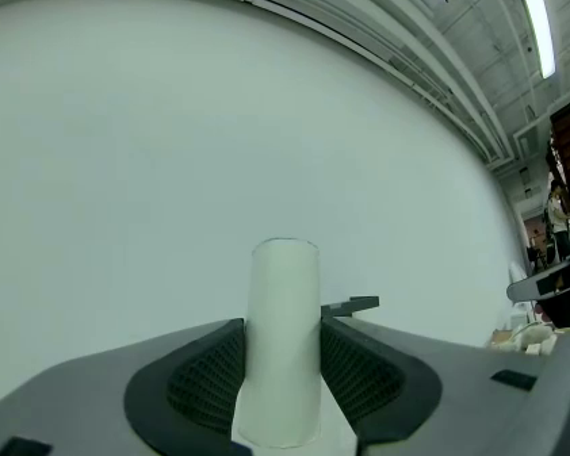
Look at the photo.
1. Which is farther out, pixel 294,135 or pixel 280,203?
pixel 294,135
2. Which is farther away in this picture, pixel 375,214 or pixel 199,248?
pixel 375,214
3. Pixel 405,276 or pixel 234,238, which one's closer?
pixel 234,238
